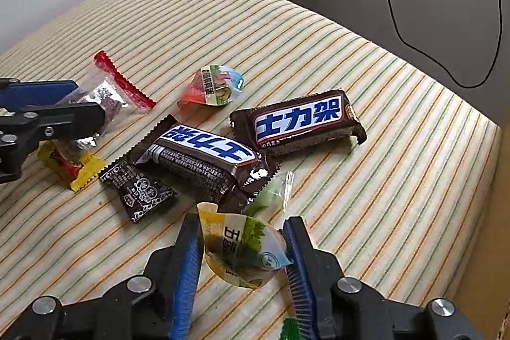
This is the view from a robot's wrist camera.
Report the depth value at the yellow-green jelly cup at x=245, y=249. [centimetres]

9.9 centimetres or so.

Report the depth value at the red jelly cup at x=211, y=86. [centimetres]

19.6 centimetres or so.

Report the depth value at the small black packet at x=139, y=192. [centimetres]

16.8 centimetres or so.

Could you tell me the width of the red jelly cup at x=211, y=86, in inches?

Maybe 1.4 inches.

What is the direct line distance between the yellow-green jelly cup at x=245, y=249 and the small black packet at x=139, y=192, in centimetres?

9.0 centimetres

